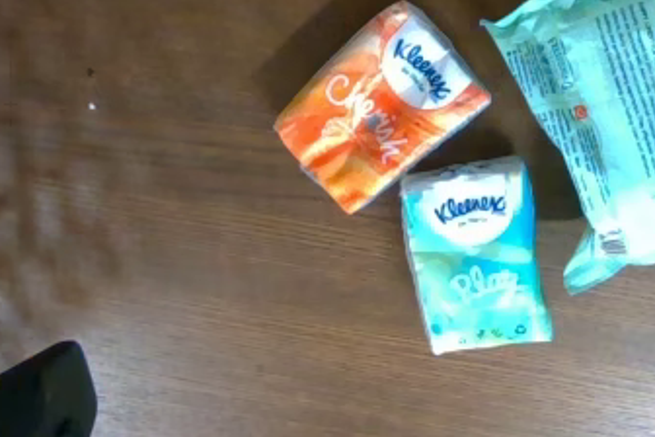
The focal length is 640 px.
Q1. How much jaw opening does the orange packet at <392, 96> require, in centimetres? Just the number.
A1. 5.3

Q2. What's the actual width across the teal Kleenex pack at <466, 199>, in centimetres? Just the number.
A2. 5.1

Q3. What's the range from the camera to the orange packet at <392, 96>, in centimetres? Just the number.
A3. 25.0

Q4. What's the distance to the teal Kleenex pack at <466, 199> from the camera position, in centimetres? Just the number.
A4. 25.1

